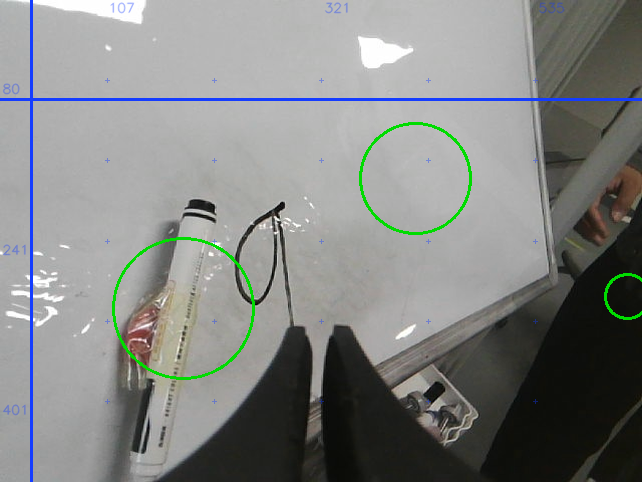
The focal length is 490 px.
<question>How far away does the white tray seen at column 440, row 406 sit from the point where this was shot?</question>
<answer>0.588 m.</answer>
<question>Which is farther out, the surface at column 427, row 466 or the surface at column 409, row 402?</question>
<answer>The surface at column 409, row 402.</answer>
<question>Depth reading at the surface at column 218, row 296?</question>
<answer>0.268 m.</answer>
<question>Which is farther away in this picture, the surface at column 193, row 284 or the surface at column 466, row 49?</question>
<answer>The surface at column 466, row 49.</answer>
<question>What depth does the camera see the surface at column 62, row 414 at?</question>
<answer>0.209 m.</answer>
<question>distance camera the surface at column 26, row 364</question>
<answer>0.200 m.</answer>
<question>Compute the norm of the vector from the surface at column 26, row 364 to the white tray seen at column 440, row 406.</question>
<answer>0.494 m.</answer>
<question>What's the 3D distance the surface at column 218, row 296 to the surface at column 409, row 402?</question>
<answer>0.384 m.</answer>
